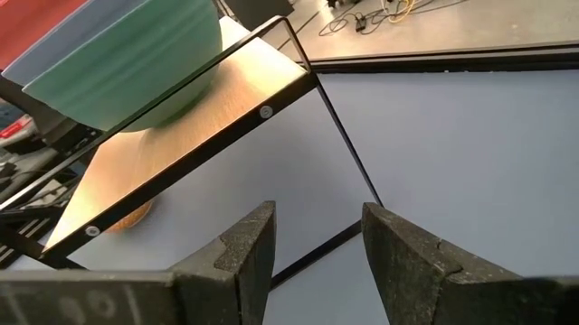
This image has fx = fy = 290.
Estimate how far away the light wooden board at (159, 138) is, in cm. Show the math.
Actual span ~ 20.6 cm
Edge pixels: (71, 198), (282, 55)
Span in pixels = sqrt((282 - 71)**2 + (198 - 55)**2) = 255 px
Distance = focal length * actual span / span in pixels = 290 * 20.6 / 255 = 23.4 cm
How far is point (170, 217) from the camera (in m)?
0.431
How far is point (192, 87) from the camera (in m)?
0.238
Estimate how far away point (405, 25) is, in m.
2.561
